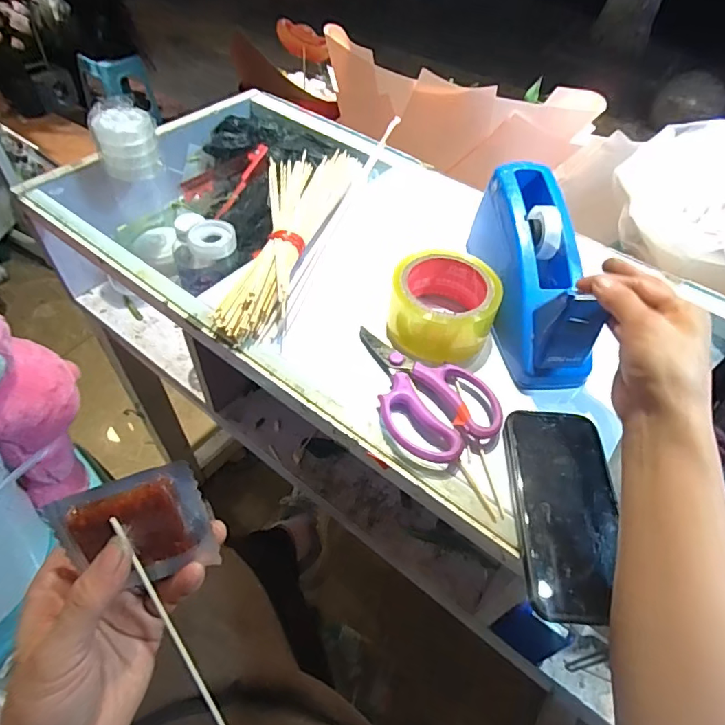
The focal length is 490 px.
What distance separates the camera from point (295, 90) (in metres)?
1.350

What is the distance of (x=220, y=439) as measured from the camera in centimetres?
114.8

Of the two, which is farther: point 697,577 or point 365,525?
point 365,525

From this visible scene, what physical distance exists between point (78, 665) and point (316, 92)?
1.587 meters

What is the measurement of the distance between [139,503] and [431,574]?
1.147ft

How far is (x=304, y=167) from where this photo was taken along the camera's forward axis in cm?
64.1

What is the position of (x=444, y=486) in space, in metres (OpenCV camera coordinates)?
(0.064, 0.097, 0.381)

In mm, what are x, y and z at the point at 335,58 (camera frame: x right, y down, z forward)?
(-50, -551, 888)

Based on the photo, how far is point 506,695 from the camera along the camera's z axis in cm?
91.0

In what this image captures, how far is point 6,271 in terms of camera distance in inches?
61.66

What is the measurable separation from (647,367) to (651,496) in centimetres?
7.7

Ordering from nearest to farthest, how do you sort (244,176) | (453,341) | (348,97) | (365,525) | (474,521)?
(474,521) < (453,341) < (365,525) < (244,176) < (348,97)

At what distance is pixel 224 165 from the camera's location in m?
0.725

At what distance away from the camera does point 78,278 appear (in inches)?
27.45

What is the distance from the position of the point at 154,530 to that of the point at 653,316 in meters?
0.312

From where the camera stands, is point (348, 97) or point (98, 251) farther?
point (348, 97)

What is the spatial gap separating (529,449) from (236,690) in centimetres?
34.9

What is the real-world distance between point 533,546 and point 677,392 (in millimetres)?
144

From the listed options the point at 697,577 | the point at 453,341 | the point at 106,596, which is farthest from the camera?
the point at 453,341

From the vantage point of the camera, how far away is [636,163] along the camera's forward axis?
31.62 inches

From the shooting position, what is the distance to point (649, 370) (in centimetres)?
29.6

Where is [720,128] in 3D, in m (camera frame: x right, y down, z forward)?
(0.631, -0.412, 0.856)

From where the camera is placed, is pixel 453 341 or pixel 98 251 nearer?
pixel 453 341
